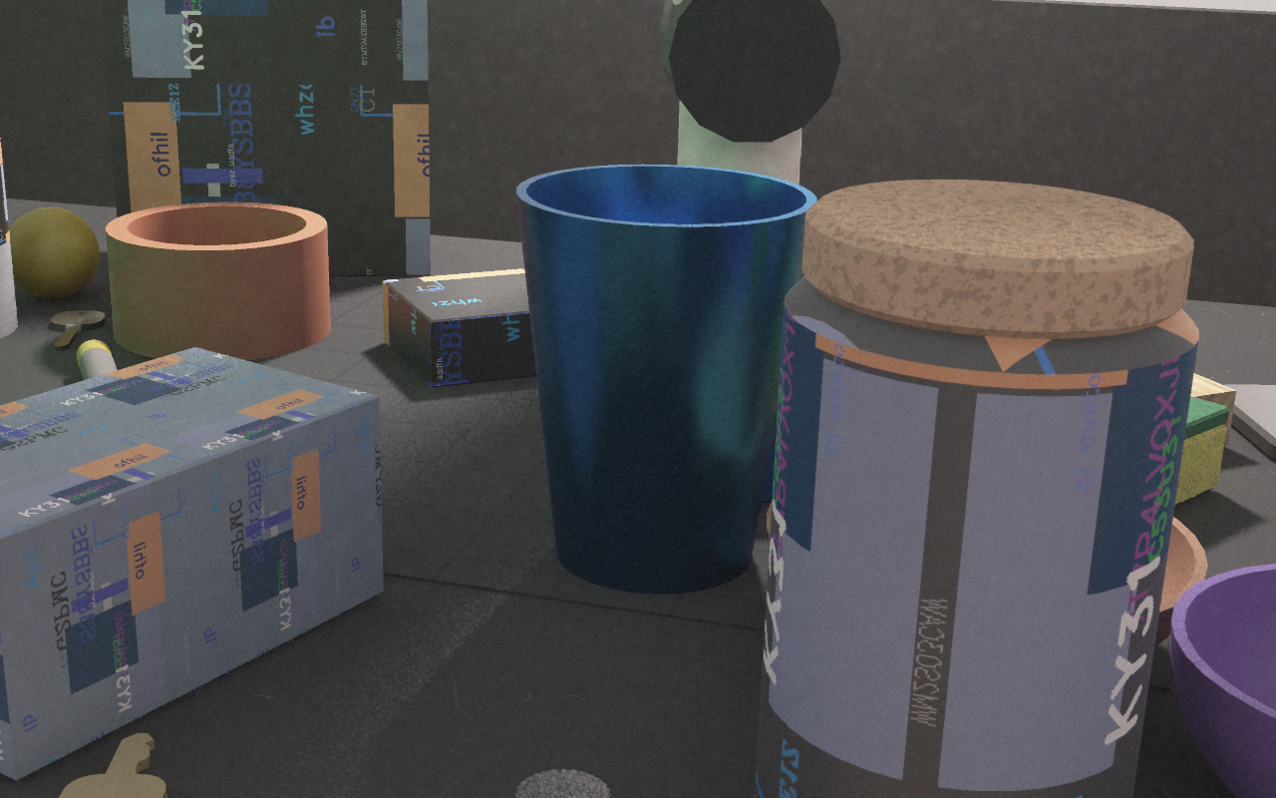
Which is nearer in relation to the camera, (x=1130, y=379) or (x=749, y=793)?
(x=1130, y=379)

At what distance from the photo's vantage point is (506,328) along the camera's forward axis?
26.56 inches

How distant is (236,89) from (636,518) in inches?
16.27

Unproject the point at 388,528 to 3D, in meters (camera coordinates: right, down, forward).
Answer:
(-0.081, 0.042, 0.534)

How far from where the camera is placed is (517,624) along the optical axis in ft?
1.55

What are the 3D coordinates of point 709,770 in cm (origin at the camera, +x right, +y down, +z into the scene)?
(1.7, 9.1, 40.3)

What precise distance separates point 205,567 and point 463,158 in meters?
0.79

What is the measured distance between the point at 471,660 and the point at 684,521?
76mm

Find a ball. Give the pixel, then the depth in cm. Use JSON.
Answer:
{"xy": [53, 252], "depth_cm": 75.7}

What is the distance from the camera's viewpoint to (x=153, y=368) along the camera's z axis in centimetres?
48.4

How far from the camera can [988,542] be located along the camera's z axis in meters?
0.31

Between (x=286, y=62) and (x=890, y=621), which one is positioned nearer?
(x=890, y=621)

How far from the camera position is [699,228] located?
0.45 metres

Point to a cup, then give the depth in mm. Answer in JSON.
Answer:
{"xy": [658, 362], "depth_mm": 461}

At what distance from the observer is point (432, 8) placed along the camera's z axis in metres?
1.15

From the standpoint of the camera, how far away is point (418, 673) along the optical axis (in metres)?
0.45

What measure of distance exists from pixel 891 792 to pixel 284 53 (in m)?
0.57

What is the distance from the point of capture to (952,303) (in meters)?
0.30

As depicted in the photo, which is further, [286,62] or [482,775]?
[286,62]
